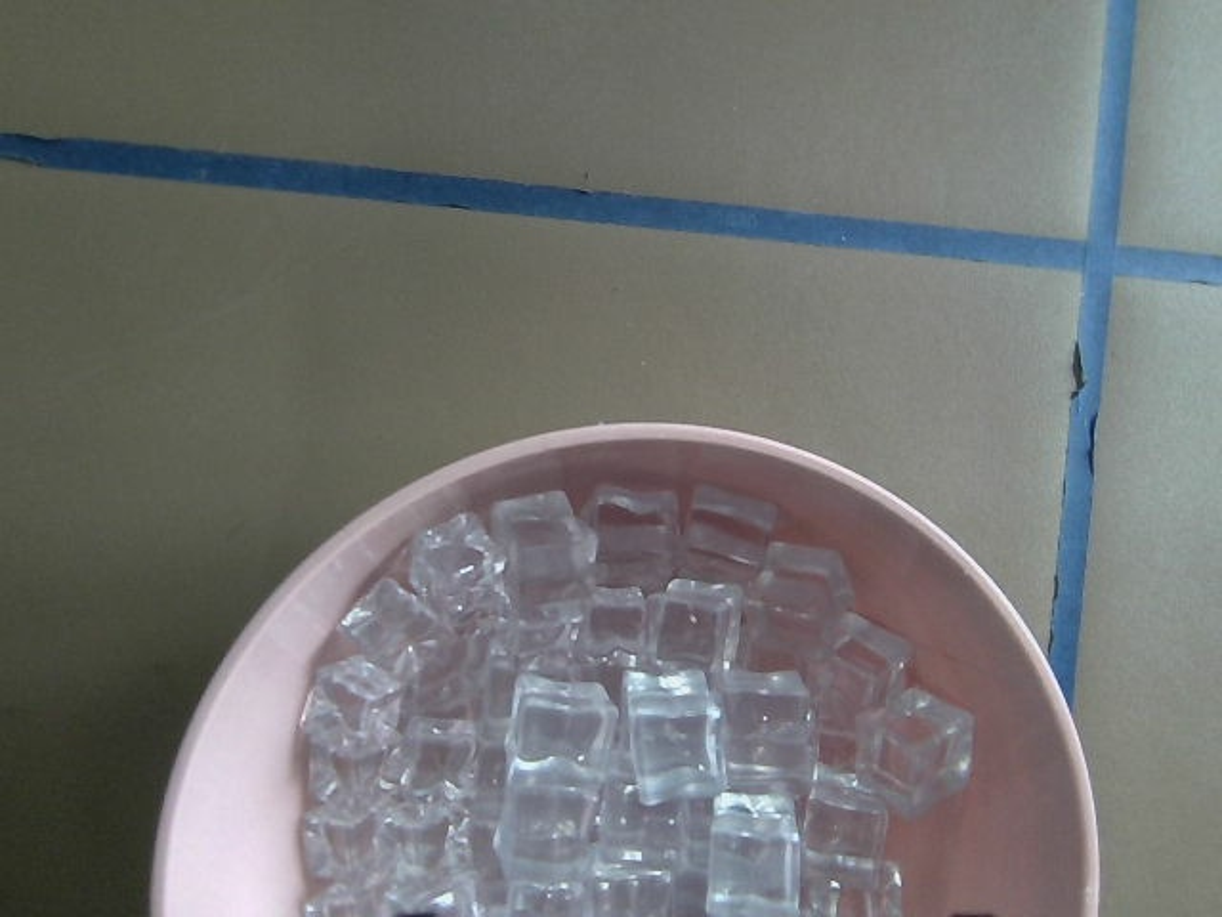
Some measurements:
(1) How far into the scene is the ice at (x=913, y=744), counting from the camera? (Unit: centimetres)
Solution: about 23.1 centimeters
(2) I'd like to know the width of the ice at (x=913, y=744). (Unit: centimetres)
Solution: about 2.8 centimeters
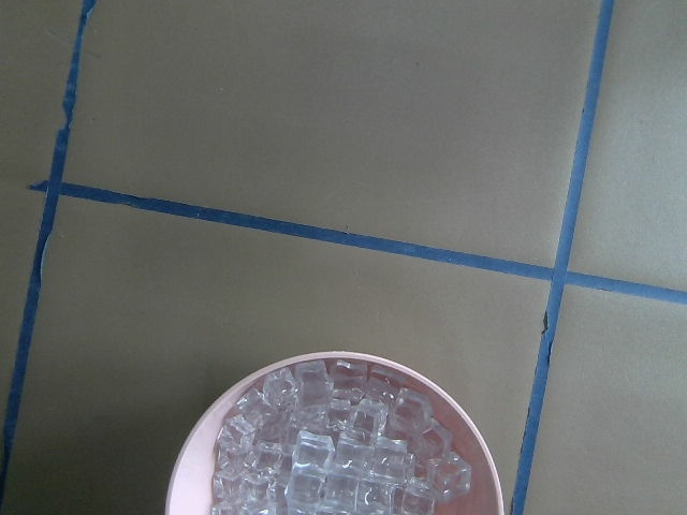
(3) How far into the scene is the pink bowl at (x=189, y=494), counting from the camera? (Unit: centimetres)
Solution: about 31.7 centimeters
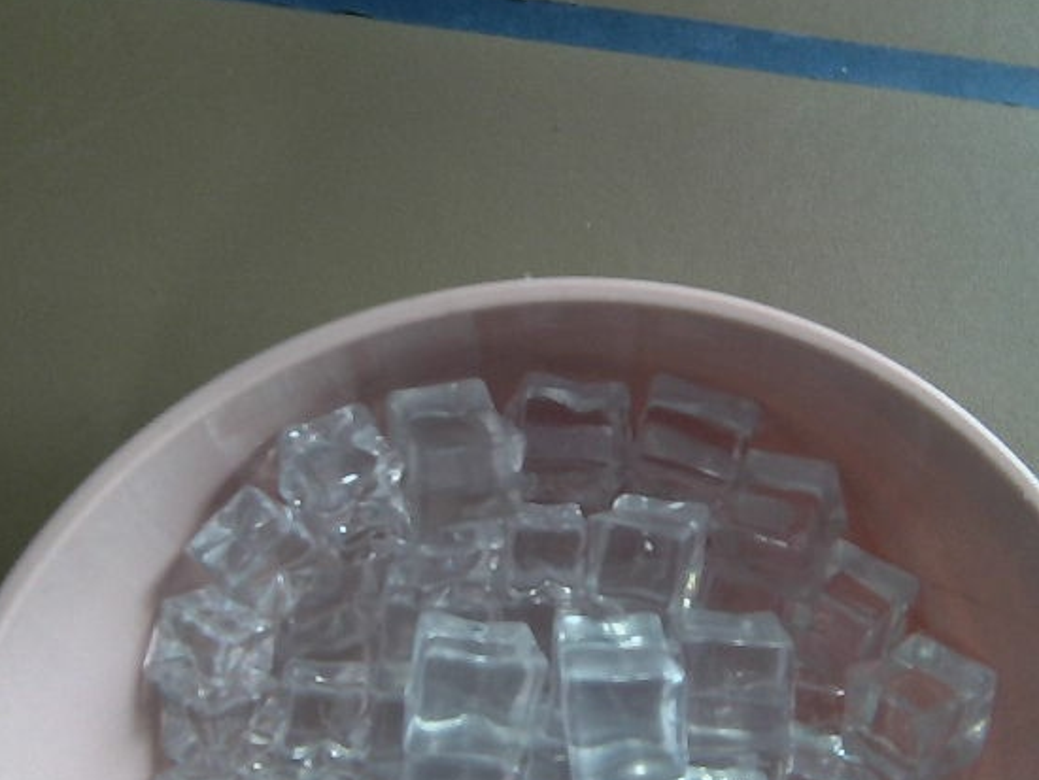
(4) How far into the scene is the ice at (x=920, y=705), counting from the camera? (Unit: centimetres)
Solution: about 18.1 centimeters
